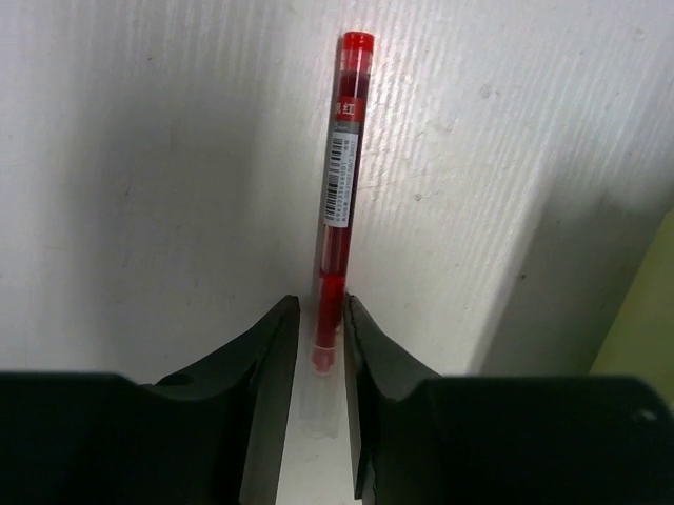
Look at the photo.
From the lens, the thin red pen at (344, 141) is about 0.128 metres away.
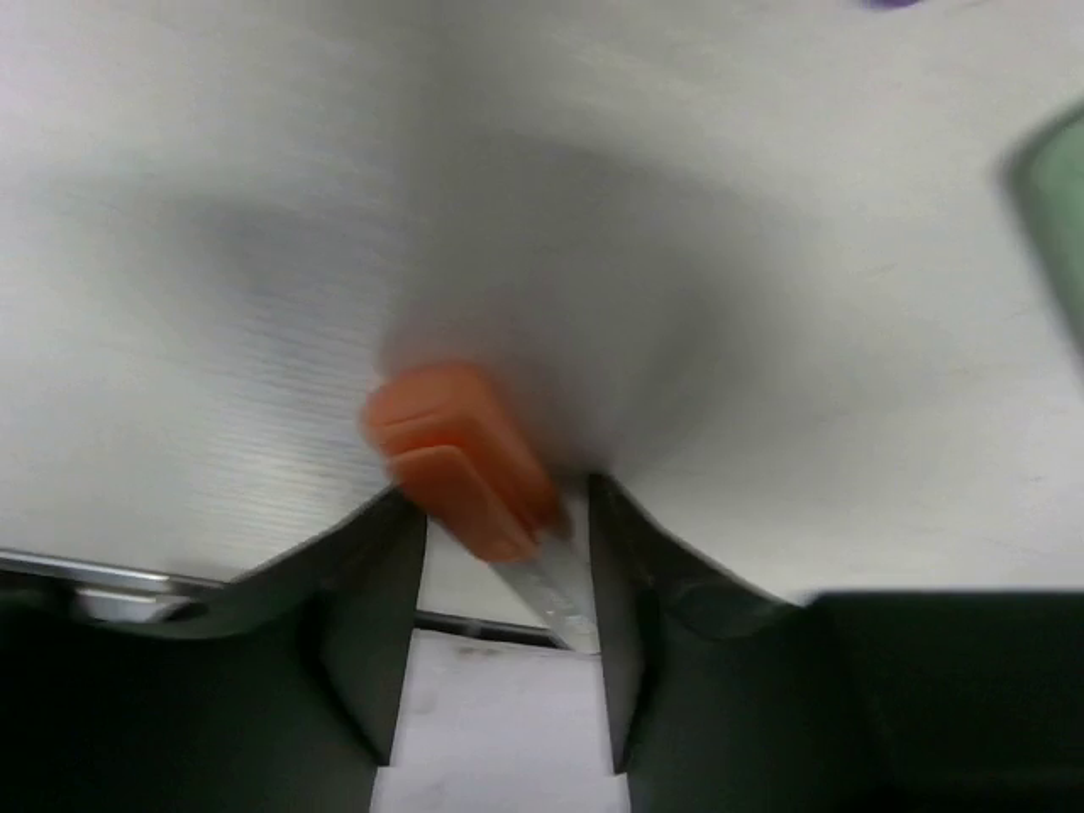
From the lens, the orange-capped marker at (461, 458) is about 0.112 metres away.
